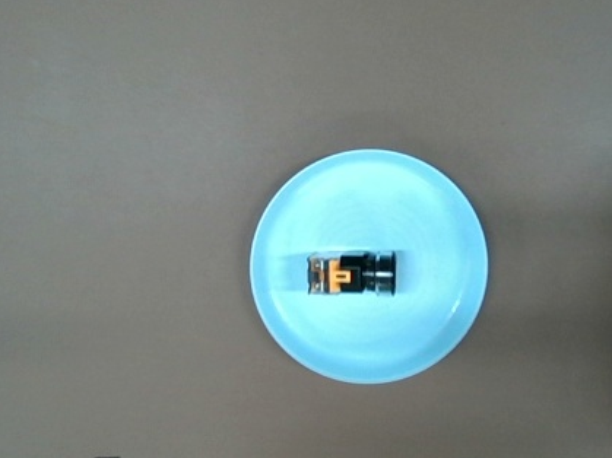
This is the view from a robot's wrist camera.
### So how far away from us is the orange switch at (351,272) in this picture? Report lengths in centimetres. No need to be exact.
43

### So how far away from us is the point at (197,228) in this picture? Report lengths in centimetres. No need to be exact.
47

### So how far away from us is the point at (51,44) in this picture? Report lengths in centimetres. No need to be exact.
46

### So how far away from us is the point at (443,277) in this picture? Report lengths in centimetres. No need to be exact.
45

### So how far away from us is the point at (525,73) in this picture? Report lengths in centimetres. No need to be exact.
44

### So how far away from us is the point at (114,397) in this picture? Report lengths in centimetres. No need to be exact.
48

